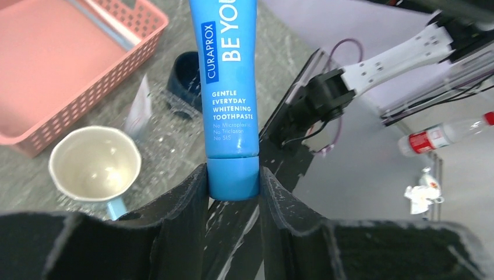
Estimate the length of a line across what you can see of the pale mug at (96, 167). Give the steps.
Physical size ≈ 8.2 cm
Opposite edges: (79, 201), (116, 129)
Apparent size = √((116 - 79)² + (201 - 129)²) = 81 px
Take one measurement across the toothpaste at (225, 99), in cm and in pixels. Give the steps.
Physical size ≈ 2.9 cm
Opposite edges: (201, 100), (256, 99)
Apparent size = √((256 - 201)² + (100 - 99)²) = 55 px
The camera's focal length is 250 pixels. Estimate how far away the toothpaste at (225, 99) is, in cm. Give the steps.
Depth = focal length · physical size / apparent size = 250 · 2.9 / 55 = 13.2 cm
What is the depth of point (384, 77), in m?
0.449
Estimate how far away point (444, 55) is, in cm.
43.7
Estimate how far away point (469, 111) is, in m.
0.651
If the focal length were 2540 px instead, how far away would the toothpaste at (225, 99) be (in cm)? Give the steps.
Depth = focal length · physical size / apparent size = 2540 · 2.9 / 55 = 133.9 cm
